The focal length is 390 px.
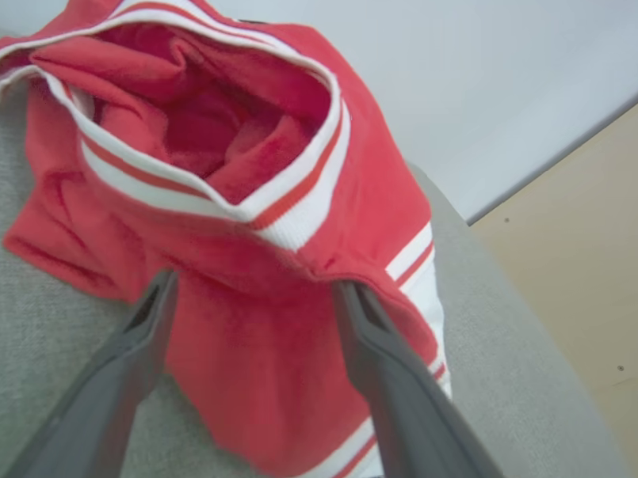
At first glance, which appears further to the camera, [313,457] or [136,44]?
[136,44]

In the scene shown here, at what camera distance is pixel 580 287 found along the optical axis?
3.774 ft

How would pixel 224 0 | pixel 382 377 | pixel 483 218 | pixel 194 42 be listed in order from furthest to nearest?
pixel 483 218
pixel 224 0
pixel 194 42
pixel 382 377

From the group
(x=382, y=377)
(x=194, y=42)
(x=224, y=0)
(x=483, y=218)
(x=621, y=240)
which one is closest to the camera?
(x=382, y=377)

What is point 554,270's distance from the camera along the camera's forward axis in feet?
3.935

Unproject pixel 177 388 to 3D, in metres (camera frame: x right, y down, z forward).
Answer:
(-0.049, 0.053, 0.126)

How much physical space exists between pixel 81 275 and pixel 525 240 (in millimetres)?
1334

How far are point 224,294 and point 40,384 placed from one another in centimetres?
6.1

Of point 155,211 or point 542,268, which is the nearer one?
point 155,211

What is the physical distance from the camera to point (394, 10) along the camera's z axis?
543 mm

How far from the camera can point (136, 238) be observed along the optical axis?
0.375 feet

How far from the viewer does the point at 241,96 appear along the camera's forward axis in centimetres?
14.2

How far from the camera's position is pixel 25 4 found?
310 mm

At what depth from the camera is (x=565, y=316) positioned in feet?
3.818

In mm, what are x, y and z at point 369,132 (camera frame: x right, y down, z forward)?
(17, -38, 145)

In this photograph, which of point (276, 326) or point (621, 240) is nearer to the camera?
point (276, 326)

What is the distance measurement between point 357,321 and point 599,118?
1313mm

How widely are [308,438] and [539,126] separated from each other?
108.4 cm

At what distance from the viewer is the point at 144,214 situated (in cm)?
10.4

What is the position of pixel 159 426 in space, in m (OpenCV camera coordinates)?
(-0.051, 0.061, 0.114)

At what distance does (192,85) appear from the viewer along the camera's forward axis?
140 mm

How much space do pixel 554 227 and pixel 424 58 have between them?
0.801 meters

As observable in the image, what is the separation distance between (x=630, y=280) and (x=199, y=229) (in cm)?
126.8
